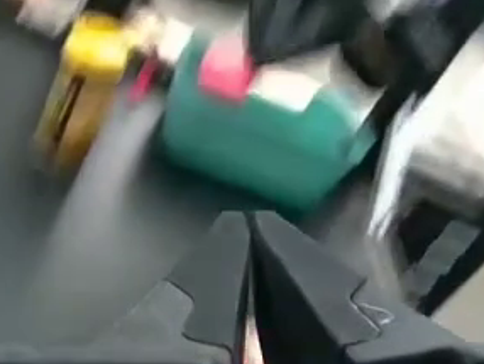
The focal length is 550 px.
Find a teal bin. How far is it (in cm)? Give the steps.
Location: (275, 149)
Endpoints: (170, 91), (351, 167)
Span in the image = sqrt((351 - 170)^2 + (167 - 91)^2) = 196 px
Physical span: about 18.8 cm
Depth = focal length * physical span / span in the image = 550 * 18.8 / 196 = 52.8 cm
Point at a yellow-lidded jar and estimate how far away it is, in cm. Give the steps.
Location: (99, 46)
Endpoints: (55, 82), (110, 101)
Span in the image = sqrt((110 - 55)^2 + (101 - 82)^2) = 58 px
Physical span: about 4.4 cm
Depth = focal length * physical span / span in the image = 550 * 4.4 / 58 = 41.7 cm
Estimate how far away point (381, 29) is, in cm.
32.5
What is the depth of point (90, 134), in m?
0.450
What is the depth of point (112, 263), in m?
0.397
